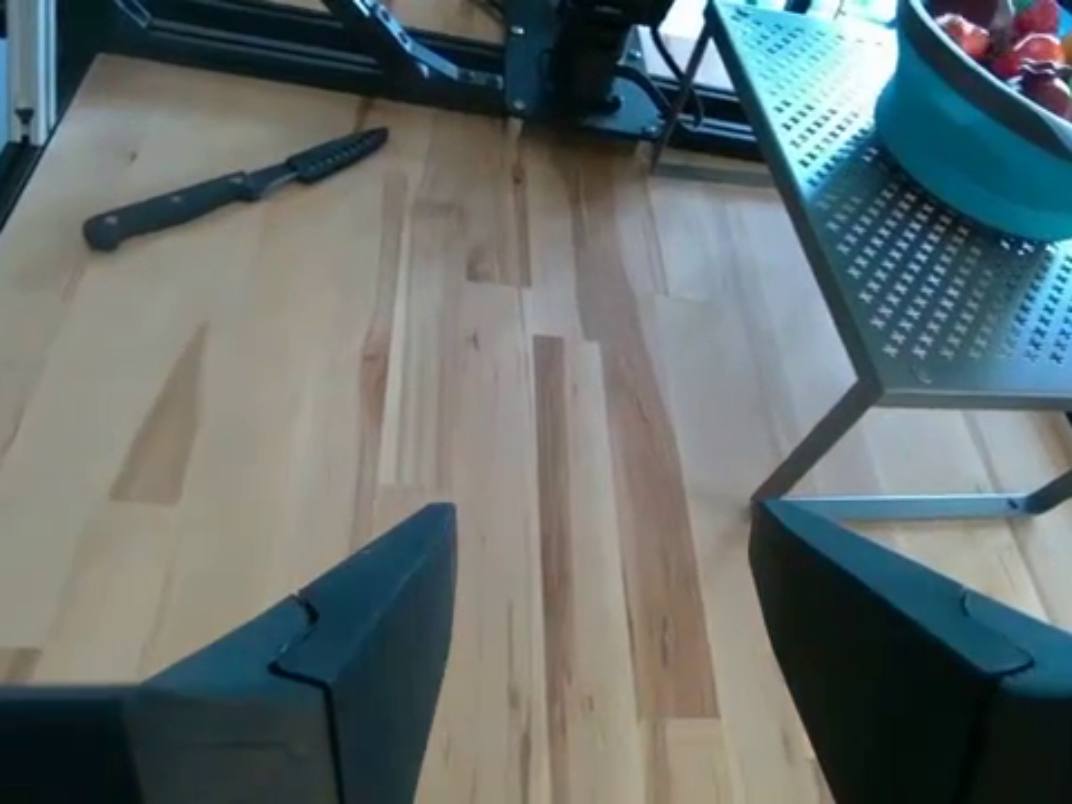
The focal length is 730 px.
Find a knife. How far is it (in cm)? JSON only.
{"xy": [159, 213], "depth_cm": 44.1}
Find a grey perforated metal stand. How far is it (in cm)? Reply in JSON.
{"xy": [992, 322], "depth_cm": 35.8}
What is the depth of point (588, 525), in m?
0.399
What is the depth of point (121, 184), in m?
0.458
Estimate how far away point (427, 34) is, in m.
0.599
